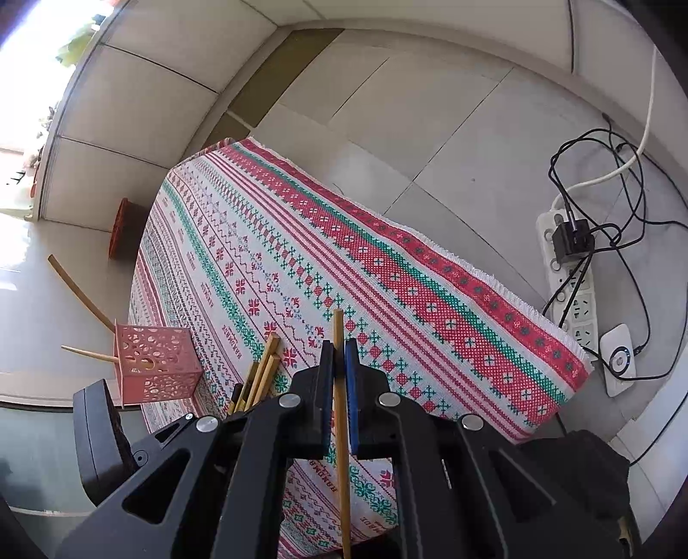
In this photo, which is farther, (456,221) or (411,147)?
(411,147)

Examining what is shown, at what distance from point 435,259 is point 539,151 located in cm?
35.2

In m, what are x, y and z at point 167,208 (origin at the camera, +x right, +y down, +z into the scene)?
(-0.316, -0.139, 0.396)

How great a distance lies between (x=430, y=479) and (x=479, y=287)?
116mm

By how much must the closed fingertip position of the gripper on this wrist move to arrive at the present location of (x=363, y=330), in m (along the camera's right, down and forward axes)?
(0.013, -0.009, 0.025)

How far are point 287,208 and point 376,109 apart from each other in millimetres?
430

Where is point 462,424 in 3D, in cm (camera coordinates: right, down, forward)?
(3.6, 4.1, 6.3)

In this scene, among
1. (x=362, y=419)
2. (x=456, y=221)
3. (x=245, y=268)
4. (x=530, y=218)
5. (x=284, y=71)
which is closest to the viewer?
(x=362, y=419)

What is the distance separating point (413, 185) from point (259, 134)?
0.563 m

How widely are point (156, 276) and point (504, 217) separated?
0.579 metres

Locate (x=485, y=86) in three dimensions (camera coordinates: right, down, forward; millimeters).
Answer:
(276, -375, 341)

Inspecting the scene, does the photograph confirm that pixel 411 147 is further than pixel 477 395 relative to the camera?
Yes

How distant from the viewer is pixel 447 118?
1.267ft

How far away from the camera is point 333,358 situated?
0.104 m

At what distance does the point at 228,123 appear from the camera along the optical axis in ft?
2.852

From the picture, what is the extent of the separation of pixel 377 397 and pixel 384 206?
41.2 cm

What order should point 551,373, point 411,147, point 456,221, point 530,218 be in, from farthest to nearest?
point 411,147 → point 456,221 → point 530,218 → point 551,373

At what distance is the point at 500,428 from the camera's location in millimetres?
103

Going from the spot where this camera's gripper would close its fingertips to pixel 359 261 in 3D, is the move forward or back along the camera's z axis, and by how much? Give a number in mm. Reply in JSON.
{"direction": "forward", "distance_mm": 35}

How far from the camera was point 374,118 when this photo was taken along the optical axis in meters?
0.476

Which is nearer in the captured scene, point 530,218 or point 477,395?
point 477,395

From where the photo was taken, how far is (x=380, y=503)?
0.132 meters

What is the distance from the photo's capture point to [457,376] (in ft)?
0.394

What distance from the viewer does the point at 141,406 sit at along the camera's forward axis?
1.488 feet

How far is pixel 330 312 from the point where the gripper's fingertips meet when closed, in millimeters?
44

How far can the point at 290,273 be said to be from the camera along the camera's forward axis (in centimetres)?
19.3

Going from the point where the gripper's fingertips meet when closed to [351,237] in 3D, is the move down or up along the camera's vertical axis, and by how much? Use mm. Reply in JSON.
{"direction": "up", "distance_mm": 68}
